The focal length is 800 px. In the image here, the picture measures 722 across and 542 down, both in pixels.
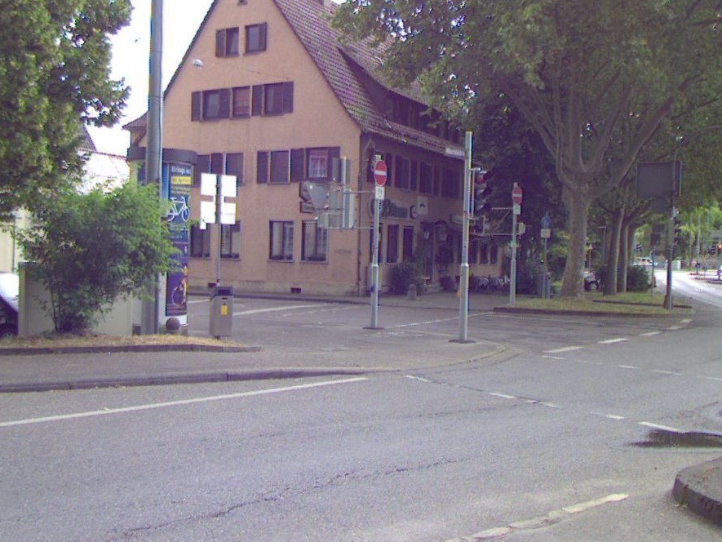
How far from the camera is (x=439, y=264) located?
4070 cm

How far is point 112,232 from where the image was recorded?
1124 centimetres

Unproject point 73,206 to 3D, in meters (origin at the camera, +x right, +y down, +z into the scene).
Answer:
(-4.02, -0.86, 10.86)

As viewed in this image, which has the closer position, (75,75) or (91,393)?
(91,393)

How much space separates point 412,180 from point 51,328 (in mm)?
27569

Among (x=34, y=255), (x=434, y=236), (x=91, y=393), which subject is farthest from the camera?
(x=434, y=236)

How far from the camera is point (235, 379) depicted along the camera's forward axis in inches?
380

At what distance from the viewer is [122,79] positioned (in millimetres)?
11368

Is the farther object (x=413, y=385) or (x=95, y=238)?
(x=95, y=238)

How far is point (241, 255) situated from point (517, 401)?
88.6ft

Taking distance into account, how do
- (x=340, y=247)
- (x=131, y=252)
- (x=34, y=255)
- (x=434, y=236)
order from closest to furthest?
(x=131, y=252), (x=34, y=255), (x=340, y=247), (x=434, y=236)

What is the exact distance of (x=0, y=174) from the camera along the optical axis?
31.8 ft

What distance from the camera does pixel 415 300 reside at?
28.6 meters

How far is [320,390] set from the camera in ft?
30.3

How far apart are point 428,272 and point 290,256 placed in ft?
28.0

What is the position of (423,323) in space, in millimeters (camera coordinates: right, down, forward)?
(1502, 1247, 20136)

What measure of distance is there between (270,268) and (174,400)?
26.2 m

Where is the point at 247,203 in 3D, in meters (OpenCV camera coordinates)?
(-5.00, -2.83, 34.86)

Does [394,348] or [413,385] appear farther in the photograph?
[394,348]

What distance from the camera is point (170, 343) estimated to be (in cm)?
1162

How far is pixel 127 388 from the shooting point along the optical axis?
28.2ft

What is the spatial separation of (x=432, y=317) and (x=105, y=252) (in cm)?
1156

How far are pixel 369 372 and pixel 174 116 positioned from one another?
93.7 ft
